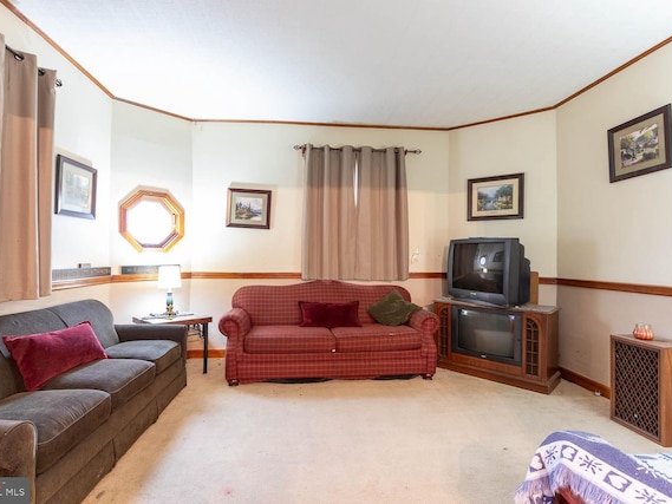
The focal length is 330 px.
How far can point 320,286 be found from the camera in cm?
384

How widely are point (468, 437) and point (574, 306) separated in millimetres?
1974

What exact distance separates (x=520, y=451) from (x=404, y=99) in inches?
124

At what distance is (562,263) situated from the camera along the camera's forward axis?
3.50 meters

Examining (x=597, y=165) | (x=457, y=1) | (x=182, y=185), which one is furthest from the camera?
(x=182, y=185)

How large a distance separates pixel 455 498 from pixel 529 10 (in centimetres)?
291

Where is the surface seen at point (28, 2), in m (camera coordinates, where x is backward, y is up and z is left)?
(-2.11, 1.65, 2.03)

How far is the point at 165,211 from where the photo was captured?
3.66 m

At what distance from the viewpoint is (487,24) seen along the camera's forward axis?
230 centimetres

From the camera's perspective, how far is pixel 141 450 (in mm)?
1972

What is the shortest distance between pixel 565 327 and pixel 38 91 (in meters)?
4.97

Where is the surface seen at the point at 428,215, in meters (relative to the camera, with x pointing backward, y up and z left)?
(-4.22, 0.47, -1.16)

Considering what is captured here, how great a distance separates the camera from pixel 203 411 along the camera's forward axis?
250 centimetres

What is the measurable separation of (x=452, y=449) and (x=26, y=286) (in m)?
2.91

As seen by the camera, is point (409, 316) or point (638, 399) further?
point (409, 316)

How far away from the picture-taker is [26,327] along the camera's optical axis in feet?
6.63

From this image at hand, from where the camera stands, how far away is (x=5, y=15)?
210cm

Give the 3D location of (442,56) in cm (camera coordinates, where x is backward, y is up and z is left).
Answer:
(-267, 157, -85)

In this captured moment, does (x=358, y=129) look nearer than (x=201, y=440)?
No

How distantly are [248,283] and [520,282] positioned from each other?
2.91m

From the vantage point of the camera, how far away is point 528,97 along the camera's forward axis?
3.40 metres

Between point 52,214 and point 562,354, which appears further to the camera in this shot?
point 562,354

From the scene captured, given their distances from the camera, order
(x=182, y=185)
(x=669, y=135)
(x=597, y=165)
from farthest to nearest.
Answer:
(x=182, y=185), (x=597, y=165), (x=669, y=135)
